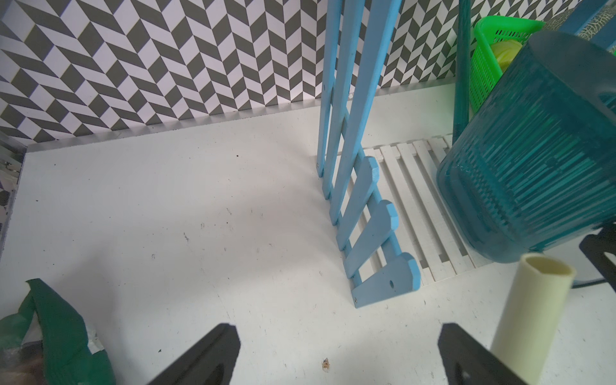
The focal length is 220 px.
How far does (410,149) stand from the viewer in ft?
1.283

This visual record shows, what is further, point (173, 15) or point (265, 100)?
point (265, 100)

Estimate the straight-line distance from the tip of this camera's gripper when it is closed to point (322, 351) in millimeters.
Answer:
193

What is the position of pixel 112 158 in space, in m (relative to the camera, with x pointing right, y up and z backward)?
(-0.330, 0.065, -0.338)

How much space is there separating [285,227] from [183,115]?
10.71 inches

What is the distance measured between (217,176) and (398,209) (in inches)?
11.45

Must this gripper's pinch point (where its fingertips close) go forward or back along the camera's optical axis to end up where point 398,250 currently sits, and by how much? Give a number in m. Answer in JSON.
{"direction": "forward", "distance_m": 0.061}

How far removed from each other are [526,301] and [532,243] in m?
0.217

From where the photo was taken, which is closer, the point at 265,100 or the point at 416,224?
the point at 416,224

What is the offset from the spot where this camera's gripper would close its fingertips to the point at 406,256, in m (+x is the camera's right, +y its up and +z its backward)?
(0.054, 0.018, -0.046)

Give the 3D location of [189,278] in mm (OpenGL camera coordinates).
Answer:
(-168, -89, -271)

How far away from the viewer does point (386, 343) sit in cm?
26.2

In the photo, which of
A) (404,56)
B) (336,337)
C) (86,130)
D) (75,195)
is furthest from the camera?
(404,56)

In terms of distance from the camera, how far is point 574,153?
18.3 cm

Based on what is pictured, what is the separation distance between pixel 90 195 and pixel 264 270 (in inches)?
10.75

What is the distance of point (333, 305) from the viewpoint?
27.4cm

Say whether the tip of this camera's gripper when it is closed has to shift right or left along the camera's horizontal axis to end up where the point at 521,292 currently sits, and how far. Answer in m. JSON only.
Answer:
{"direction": "right", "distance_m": 0.092}

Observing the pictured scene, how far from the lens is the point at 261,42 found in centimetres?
33.4

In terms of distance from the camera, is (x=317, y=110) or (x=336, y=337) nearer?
(x=336, y=337)

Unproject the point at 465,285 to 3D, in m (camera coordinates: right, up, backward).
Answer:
(0.199, -0.108, -0.301)

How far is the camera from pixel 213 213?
0.311 meters

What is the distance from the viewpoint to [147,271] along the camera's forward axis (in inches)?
10.63

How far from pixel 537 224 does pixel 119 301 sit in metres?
0.480

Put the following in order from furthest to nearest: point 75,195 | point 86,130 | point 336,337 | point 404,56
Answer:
point 404,56, point 86,130, point 75,195, point 336,337

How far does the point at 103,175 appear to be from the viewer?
324 mm

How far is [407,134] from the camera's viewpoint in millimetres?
412

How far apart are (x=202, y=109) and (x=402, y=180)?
1.206ft
